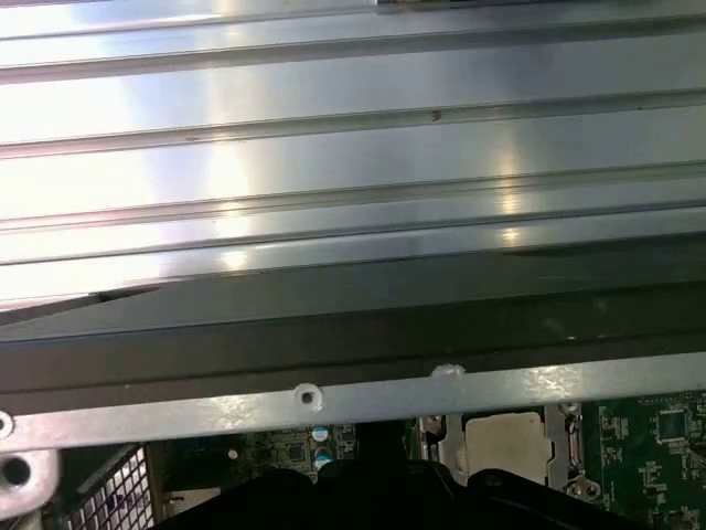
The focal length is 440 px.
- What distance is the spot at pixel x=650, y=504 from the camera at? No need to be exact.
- 23 cm.
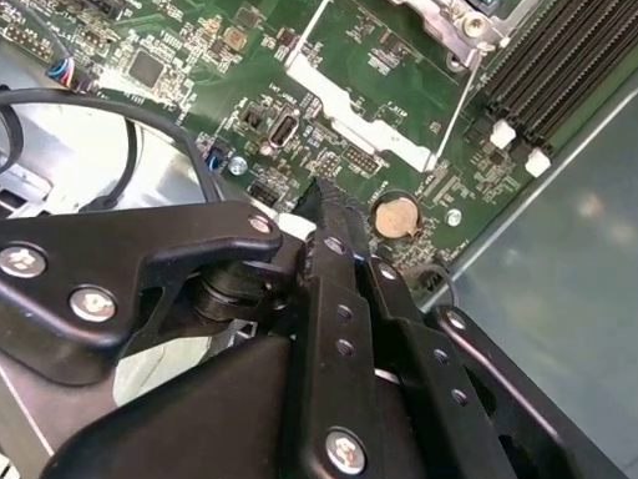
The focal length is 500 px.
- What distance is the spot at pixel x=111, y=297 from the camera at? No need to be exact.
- 7 cm.
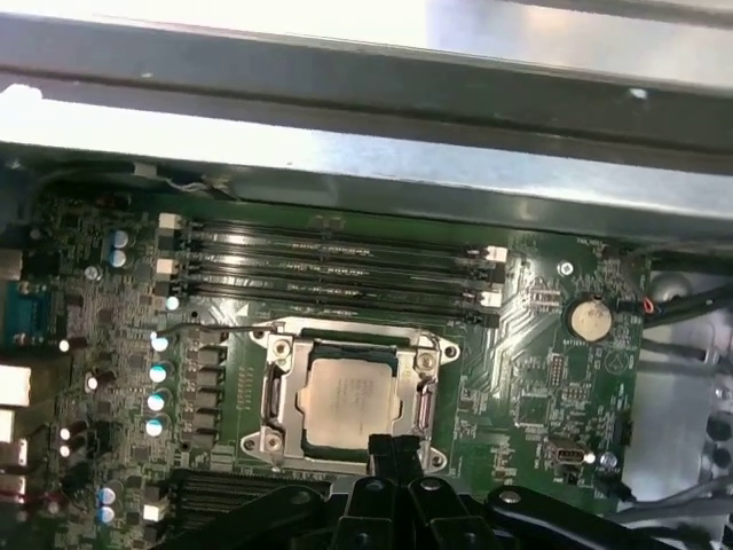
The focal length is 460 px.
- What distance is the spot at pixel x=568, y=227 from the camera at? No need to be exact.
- 20 cm.
